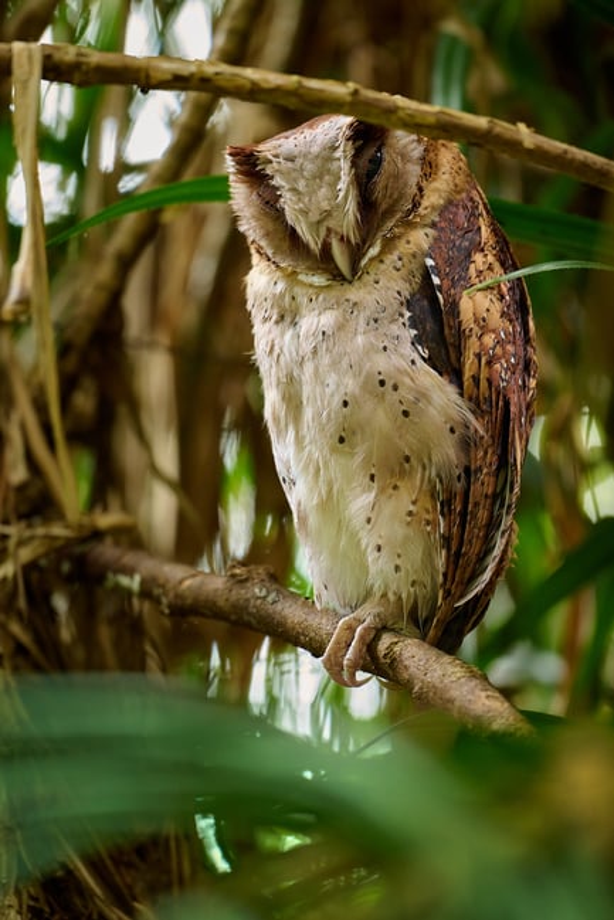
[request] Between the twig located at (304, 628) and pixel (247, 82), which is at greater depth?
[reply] the twig located at (304, 628)
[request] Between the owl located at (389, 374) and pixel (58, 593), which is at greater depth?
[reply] pixel (58, 593)
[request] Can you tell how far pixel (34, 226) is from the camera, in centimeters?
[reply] 60.5 cm
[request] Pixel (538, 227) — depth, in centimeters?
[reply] 70.1 cm
